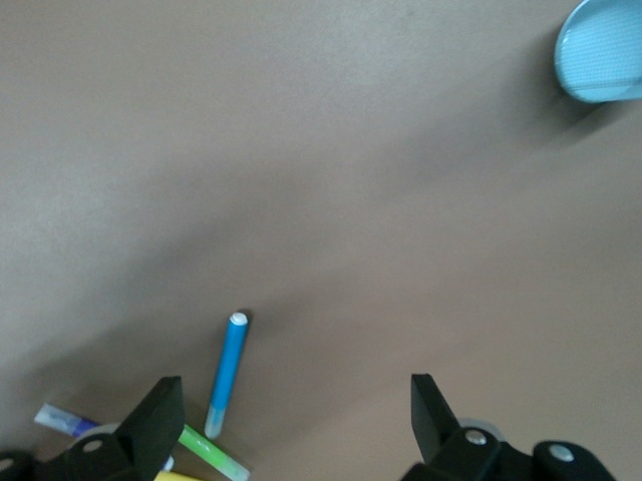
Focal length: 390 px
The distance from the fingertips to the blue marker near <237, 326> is 183 millimetres.
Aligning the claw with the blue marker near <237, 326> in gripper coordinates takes 62 millimetres left and 33 millimetres down.
